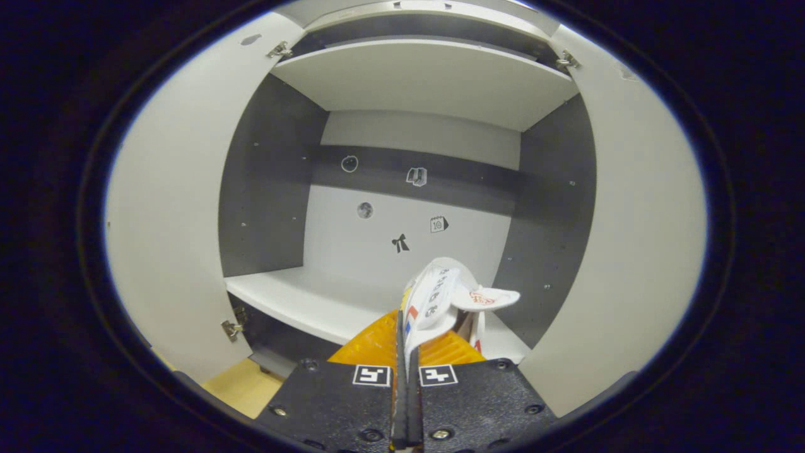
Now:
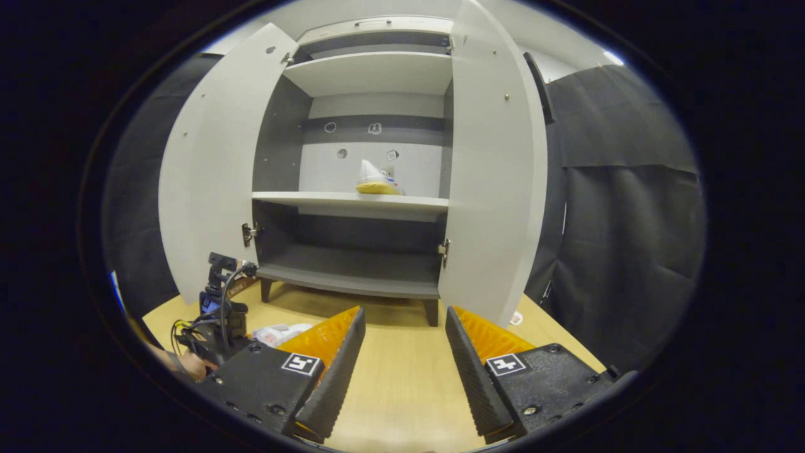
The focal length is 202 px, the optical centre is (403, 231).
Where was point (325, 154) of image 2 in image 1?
[341, 207]
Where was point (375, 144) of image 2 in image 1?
[415, 203]
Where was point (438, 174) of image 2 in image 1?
[498, 259]
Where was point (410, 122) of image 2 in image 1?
[471, 173]
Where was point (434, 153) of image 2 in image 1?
[498, 226]
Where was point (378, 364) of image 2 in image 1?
out of view
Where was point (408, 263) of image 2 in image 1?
hidden
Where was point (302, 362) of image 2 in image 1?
on the gripper
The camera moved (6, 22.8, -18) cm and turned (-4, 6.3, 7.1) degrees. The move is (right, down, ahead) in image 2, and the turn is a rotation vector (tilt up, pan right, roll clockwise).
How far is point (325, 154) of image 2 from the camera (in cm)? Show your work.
In image 1: (341, 207)
Lens distortion: too large to triangulate
Depth ≈ 62.9 cm
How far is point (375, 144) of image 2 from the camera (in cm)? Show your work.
In image 1: (415, 203)
Lens distortion: too large to triangulate
Depth ≈ 61.7 cm
